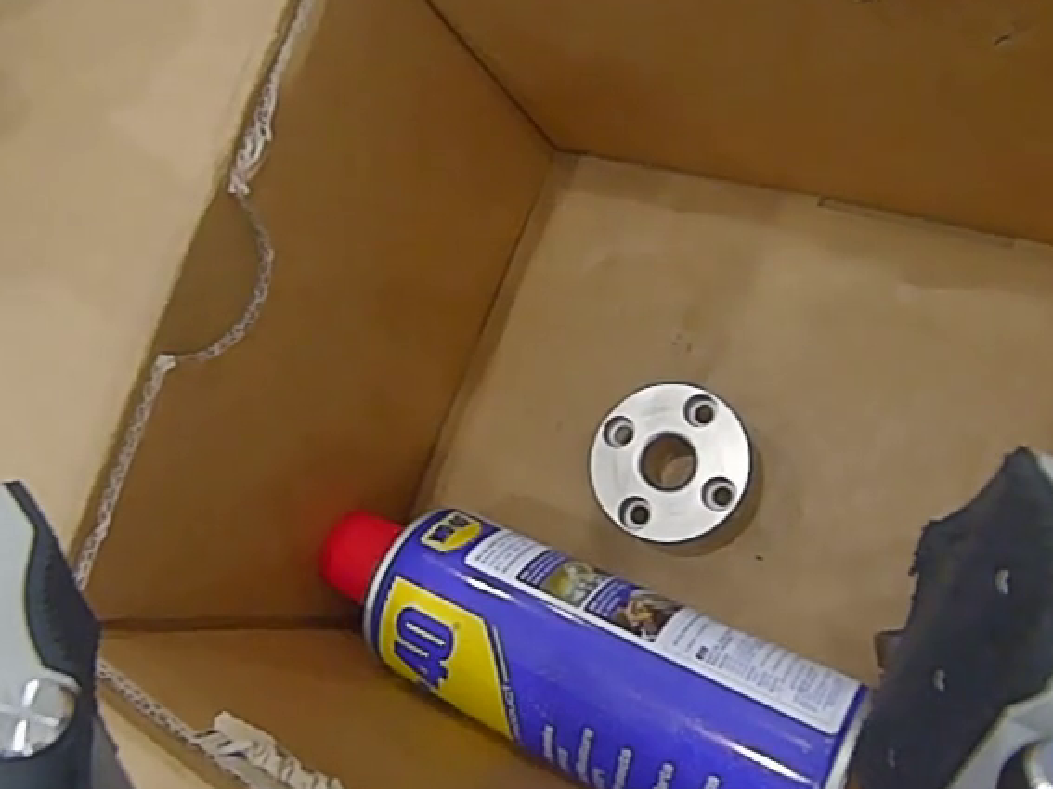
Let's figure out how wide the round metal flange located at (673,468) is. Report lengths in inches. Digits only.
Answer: 2.3
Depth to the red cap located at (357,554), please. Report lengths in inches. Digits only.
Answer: 13.1
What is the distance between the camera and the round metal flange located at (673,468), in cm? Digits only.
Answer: 32.1
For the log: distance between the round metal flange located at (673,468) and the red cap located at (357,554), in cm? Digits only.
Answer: 12.0
